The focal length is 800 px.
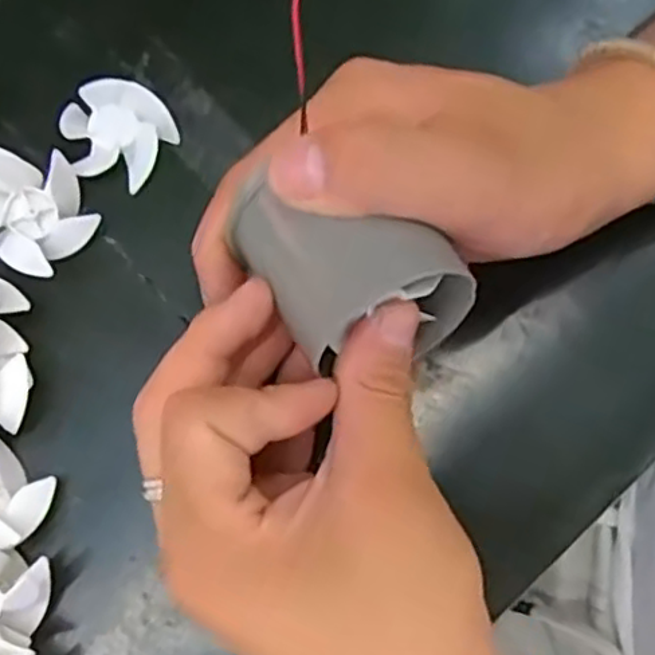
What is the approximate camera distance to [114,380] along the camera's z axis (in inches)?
11.29

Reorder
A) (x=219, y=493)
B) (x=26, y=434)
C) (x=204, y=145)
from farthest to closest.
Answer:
(x=204, y=145)
(x=26, y=434)
(x=219, y=493)

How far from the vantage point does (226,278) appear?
0.767ft

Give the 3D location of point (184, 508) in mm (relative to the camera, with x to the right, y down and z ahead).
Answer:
(-35, 44, 192)

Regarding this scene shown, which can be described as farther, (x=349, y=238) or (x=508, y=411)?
(x=508, y=411)

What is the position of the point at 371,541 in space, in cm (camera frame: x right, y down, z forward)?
(1.1, 5.4, 20.1)

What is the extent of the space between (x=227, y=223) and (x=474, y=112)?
0.075 meters

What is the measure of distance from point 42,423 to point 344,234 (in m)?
0.138

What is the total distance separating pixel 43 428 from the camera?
27.8 centimetres

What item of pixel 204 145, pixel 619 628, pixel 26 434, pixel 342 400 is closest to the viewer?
pixel 342 400

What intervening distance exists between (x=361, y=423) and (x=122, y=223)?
0.447ft

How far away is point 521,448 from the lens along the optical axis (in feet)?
0.933

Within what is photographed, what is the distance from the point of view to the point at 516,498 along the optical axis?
281 mm

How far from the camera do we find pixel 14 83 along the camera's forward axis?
307mm

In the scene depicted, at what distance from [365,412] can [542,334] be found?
10.9 cm

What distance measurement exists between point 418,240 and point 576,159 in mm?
51

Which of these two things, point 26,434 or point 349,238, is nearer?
point 349,238

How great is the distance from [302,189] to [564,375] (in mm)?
137

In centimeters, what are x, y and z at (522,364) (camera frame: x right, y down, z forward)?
(7.0, 1.3, 29.1)

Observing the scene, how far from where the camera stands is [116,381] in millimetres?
287

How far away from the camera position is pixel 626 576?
365 millimetres

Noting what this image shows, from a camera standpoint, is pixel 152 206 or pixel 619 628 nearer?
pixel 152 206

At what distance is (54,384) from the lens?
28.2cm
